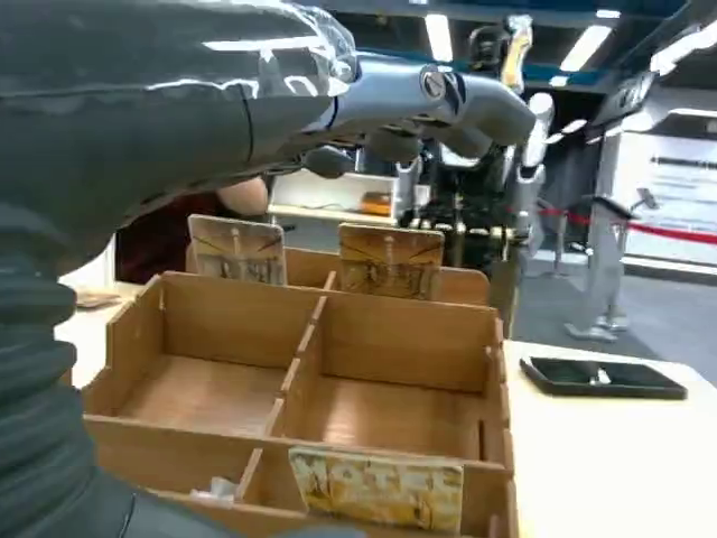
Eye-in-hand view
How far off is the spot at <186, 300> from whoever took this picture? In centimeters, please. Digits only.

26.7

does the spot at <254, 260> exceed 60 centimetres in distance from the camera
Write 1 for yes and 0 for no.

0

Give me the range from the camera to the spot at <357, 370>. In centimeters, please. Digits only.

26.1

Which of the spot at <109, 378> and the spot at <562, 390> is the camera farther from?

spot at <562, 390>

